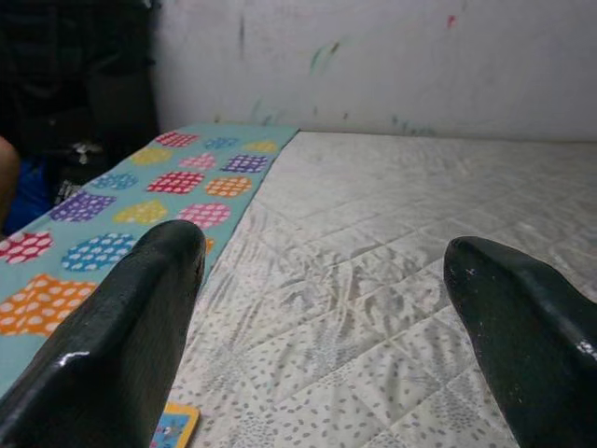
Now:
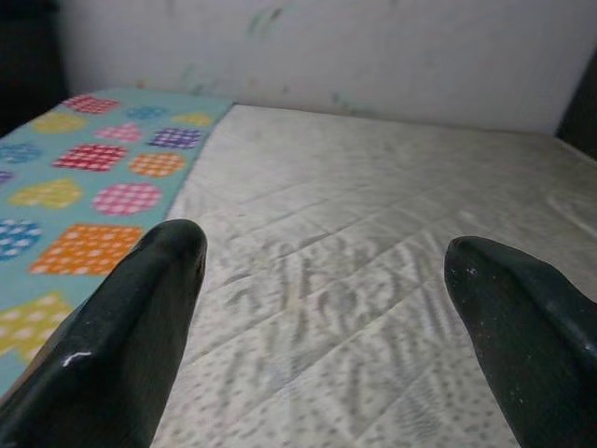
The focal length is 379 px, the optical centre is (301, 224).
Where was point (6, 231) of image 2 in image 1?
[111, 242]
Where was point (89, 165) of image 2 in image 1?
[173, 189]
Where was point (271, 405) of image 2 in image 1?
[316, 388]
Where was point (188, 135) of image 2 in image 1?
[256, 161]
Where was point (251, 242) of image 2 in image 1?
[307, 251]
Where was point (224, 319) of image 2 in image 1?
[279, 316]
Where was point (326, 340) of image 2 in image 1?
[371, 337]
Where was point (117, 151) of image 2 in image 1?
[196, 177]
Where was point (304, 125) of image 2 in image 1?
[363, 147]
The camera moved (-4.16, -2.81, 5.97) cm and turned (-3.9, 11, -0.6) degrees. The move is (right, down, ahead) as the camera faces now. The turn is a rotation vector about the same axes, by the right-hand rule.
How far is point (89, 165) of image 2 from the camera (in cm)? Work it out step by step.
Same point in image 1: (173, 189)
Lens distortion: small
With the camera's turn undone = (173, 189) rotated by (3.9, -11, 0.6) degrees = (84, 156)
Parallax in y = 156 - 165 = -9 px, too small to triangulate
Estimated depth ≈ 83.6 cm
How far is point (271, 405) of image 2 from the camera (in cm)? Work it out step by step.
Same point in image 1: (316, 388)
Lens distortion: small
With the camera's turn undone = (316, 388) rotated by (3.9, -11, 0.6) degrees = (242, 360)
Parallax in y = 360 - 405 = -45 px
Pixels from centre = 360 - 224 = 136 px
Depth = (focal length · move down - pixels from centre · move ahead) / parallax = (379 · (-2.81) - 136 · 5.97) / (-45) = (-1064.99 - 811.92) / (-45) = -1876.91 / (-45) = 41.7 cm
